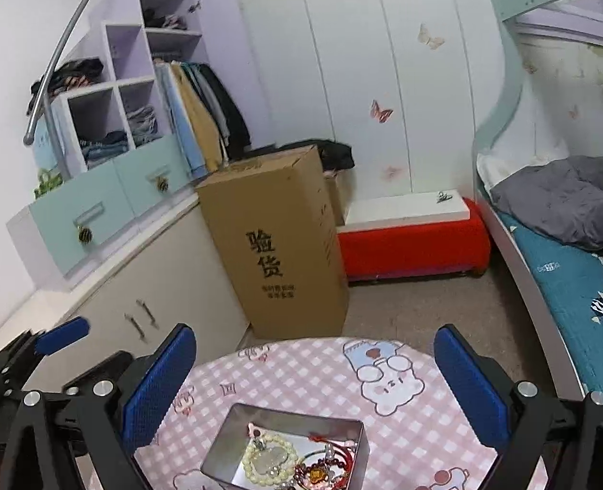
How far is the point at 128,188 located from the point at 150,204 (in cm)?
12.4

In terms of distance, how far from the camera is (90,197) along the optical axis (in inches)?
30.33

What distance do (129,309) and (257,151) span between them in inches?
42.85

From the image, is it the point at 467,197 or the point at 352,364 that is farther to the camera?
the point at 467,197

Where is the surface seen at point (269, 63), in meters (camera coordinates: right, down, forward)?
(-0.188, -1.003, 1.419)

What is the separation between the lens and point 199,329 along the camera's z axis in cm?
109.8

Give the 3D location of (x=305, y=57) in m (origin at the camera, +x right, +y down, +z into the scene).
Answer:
(0.011, -1.004, 1.363)

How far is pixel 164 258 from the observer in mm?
969

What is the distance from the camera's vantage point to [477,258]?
1.32m

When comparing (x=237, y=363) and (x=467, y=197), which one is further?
(x=467, y=197)

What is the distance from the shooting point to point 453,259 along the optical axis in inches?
53.47

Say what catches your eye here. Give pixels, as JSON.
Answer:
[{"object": "pale bead bracelet", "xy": [266, 459]}]

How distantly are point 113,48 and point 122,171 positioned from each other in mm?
701

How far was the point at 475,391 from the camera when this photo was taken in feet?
0.23

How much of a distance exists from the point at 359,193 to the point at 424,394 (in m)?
1.49

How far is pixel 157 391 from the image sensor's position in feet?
0.25

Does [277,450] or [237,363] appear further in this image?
[237,363]

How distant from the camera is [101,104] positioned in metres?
0.87
